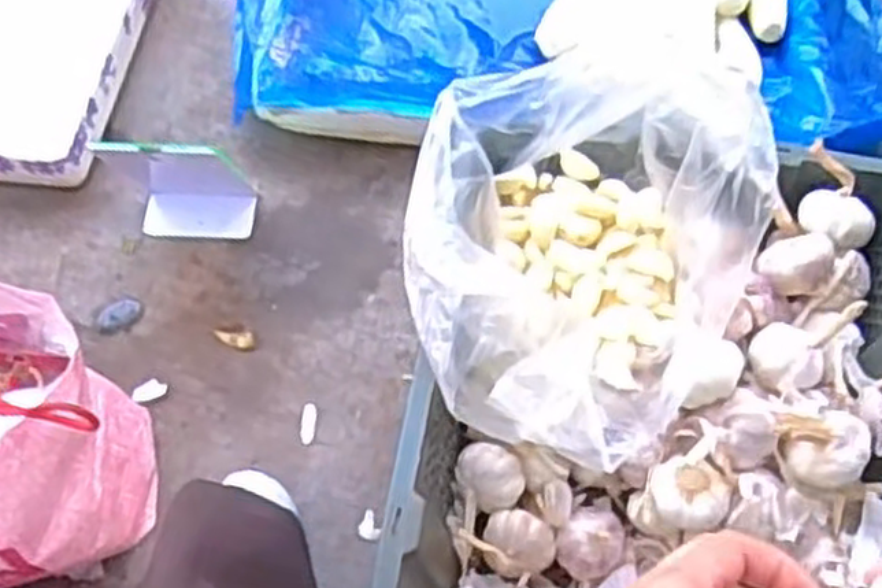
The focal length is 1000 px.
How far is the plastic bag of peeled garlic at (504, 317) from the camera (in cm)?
65.9
